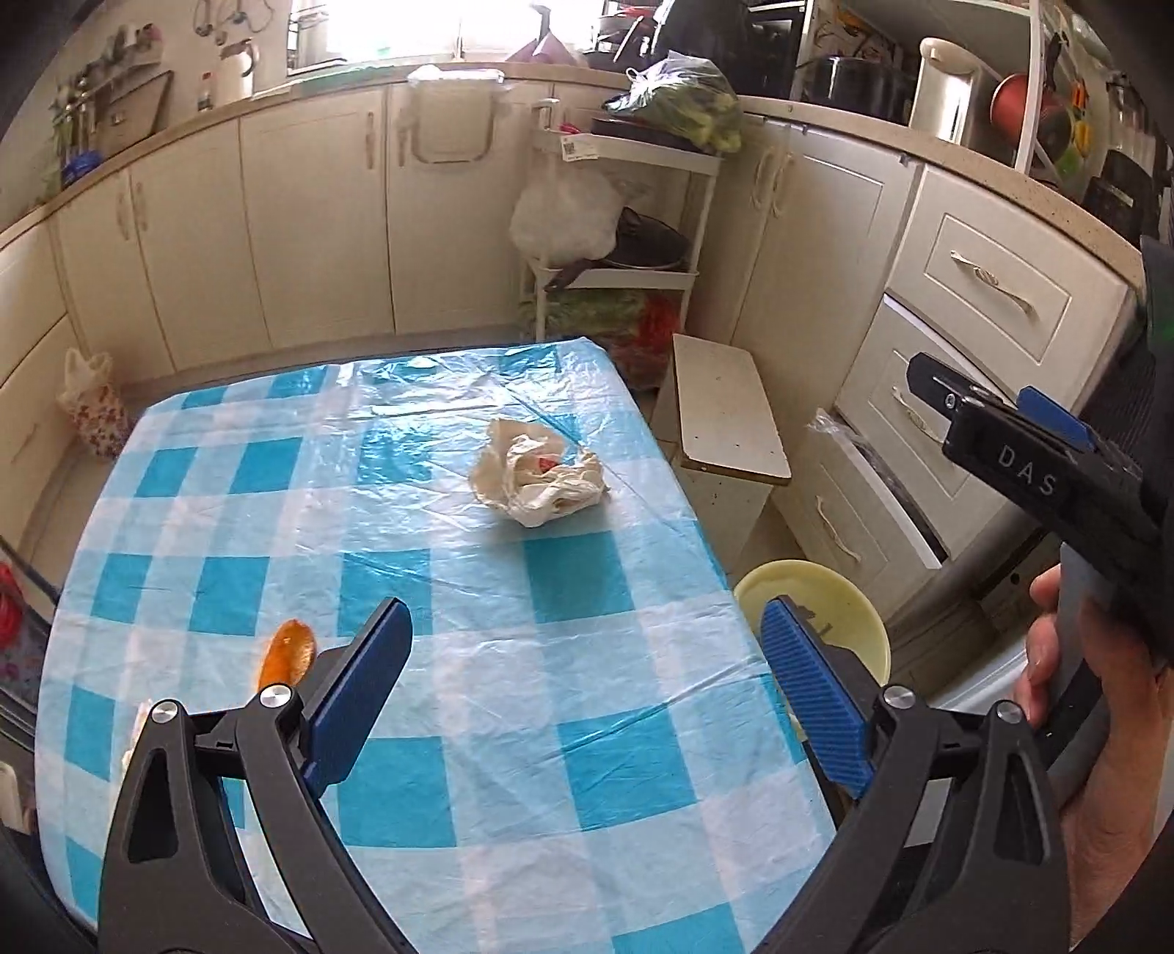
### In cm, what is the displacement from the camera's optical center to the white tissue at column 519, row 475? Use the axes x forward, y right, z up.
25.9, -3.7, 0.1

